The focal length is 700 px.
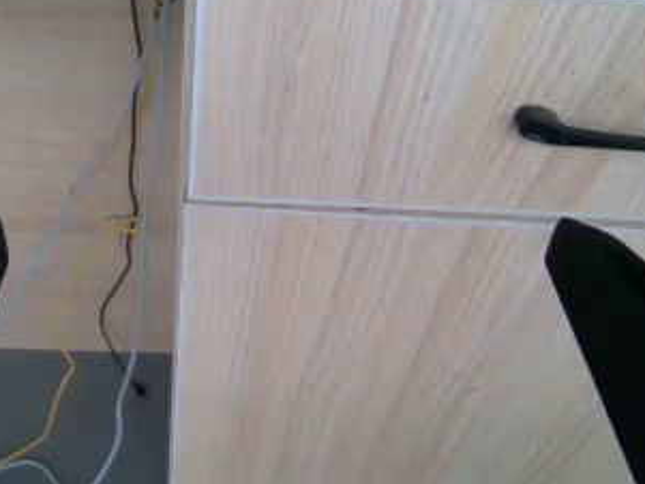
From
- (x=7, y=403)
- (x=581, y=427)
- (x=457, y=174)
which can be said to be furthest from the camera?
(x=7, y=403)

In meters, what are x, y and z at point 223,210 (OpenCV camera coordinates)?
(-0.052, -0.015, 0.382)

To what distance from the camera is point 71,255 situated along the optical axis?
3.558 ft

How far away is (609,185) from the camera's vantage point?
1.310ft

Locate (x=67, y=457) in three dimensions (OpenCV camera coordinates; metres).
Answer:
(-0.408, 0.349, 1.108)

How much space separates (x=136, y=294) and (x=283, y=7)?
91.4cm

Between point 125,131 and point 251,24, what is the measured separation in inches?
26.35

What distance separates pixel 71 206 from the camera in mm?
1019

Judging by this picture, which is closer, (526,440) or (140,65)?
(526,440)

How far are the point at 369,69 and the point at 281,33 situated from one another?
44 millimetres

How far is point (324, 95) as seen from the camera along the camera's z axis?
1.109 feet

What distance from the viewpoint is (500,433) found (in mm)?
580

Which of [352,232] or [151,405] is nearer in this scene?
[352,232]

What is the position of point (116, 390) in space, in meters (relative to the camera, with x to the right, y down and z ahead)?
(-0.350, 0.258, 1.196)

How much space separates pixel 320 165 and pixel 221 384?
20.2 centimetres

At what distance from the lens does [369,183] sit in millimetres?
380

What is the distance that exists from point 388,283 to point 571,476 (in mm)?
323

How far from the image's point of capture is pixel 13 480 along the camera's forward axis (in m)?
1.073

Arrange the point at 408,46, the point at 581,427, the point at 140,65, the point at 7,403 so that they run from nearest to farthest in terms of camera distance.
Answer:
the point at 408,46 → the point at 581,427 → the point at 140,65 → the point at 7,403

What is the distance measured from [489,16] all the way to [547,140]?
70mm

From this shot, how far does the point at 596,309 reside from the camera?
0.125 metres

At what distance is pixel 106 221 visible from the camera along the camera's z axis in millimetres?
1043

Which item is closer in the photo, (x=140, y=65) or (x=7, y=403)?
(x=140, y=65)
